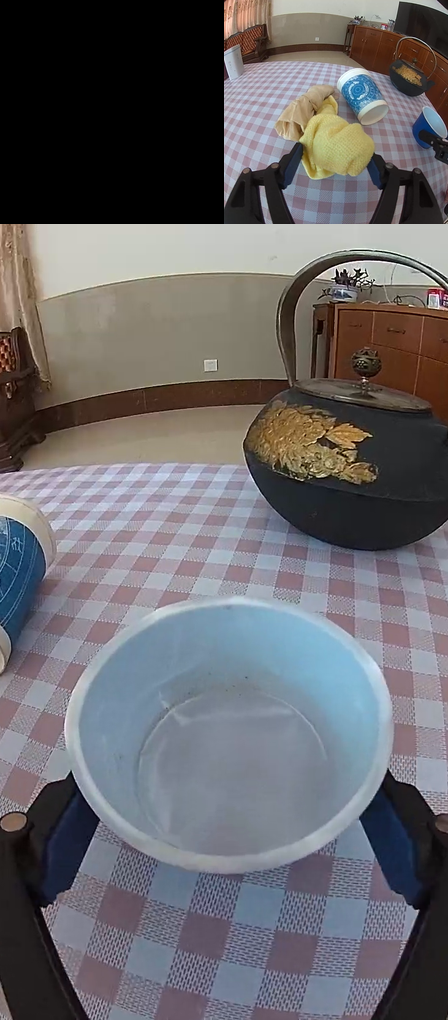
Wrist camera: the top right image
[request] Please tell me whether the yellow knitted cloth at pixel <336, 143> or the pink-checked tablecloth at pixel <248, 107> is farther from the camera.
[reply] The pink-checked tablecloth.
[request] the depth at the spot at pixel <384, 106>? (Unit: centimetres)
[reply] 14.6 centimetres.
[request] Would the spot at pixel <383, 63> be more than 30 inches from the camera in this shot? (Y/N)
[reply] Y.
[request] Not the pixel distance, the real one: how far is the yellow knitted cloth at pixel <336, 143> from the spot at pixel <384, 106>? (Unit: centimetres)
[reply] 10.2 centimetres.
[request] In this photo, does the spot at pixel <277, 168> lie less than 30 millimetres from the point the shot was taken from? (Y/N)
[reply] N.
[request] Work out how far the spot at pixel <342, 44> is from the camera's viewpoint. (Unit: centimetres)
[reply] 223.8 centimetres.
